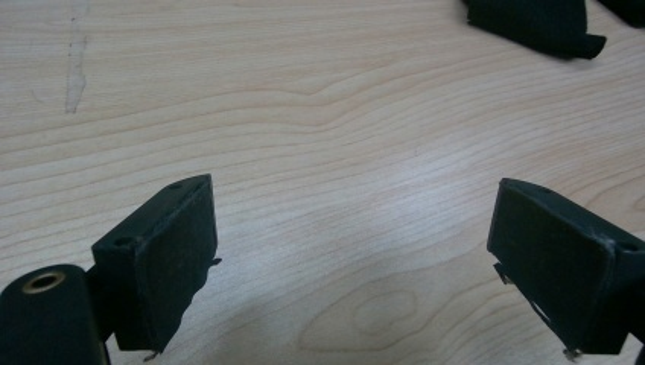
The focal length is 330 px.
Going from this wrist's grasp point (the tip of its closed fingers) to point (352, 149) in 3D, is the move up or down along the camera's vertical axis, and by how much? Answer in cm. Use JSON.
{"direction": "up", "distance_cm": 2.4}

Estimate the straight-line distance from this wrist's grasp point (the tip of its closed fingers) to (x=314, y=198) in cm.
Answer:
3.3

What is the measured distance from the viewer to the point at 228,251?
12.6 centimetres

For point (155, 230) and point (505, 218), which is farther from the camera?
point (505, 218)

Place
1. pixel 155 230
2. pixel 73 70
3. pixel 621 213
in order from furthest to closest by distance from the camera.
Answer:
pixel 73 70 → pixel 621 213 → pixel 155 230

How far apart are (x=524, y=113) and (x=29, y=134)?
0.257m

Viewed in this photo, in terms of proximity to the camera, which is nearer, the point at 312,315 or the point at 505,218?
the point at 505,218

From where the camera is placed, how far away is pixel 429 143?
0.169 m

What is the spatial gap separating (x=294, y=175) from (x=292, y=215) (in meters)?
0.021

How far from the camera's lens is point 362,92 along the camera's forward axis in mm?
190

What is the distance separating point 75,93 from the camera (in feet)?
0.565

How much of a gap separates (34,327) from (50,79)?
0.595 feet

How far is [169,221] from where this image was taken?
0.072 m

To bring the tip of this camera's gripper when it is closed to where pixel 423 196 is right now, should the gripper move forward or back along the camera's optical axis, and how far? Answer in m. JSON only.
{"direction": "forward", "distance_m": 0.035}

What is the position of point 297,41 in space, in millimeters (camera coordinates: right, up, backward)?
(-17, 93, -217)

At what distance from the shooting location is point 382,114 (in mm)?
179

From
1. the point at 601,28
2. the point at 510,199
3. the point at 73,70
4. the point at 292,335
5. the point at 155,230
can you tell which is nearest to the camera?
the point at 155,230

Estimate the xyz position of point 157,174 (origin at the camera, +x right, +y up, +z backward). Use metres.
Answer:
(-0.073, 0.004, -0.145)

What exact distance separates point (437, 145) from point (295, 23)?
13.6cm

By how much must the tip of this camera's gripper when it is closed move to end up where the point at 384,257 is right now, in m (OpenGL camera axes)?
(0.014, -0.022, -0.016)

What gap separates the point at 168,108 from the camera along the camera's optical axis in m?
0.171

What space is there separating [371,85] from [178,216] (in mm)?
148

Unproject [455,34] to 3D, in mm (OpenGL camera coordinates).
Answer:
(96, 108, -238)

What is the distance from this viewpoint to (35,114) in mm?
161

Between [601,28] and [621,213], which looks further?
[601,28]

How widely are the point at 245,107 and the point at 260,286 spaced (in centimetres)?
9.8

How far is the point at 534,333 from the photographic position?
116 mm
